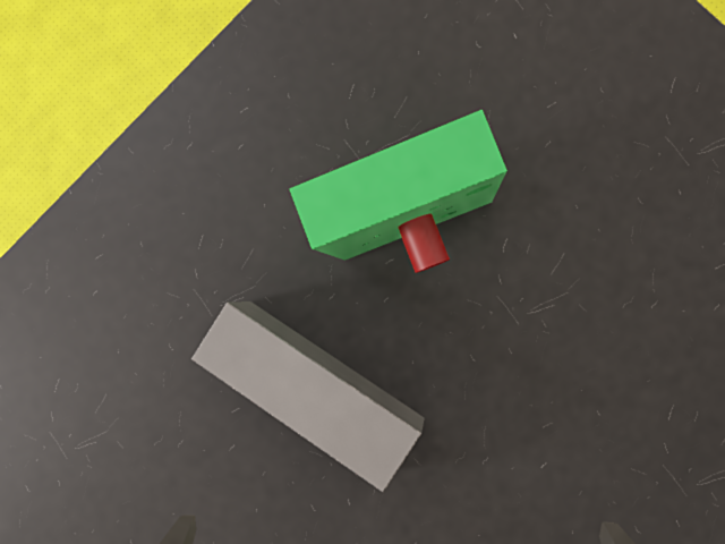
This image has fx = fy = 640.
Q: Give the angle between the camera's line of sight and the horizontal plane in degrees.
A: 82 degrees
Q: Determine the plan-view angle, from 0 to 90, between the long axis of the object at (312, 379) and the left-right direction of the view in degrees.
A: 33 degrees
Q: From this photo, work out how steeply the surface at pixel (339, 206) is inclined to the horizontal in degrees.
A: 0 degrees
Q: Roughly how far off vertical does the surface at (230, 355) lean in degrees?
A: 90 degrees
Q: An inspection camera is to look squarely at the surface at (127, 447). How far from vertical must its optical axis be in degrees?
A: 0 degrees
